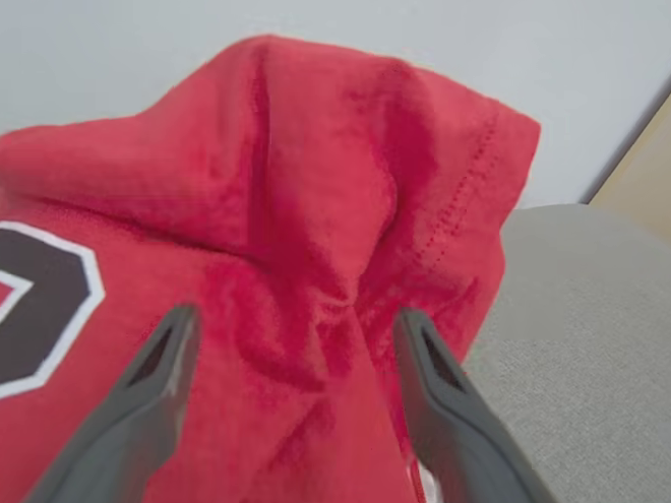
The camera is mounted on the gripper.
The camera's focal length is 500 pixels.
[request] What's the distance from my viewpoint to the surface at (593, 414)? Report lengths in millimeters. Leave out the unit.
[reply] 279
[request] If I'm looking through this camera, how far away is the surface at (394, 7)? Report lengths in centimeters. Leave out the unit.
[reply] 45.2
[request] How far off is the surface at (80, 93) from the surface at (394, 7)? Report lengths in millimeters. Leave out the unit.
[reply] 273
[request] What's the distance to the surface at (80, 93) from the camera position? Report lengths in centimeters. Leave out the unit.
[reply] 34.4
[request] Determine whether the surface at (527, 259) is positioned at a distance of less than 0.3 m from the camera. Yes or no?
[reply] No.
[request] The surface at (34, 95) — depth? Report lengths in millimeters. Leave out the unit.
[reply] 326
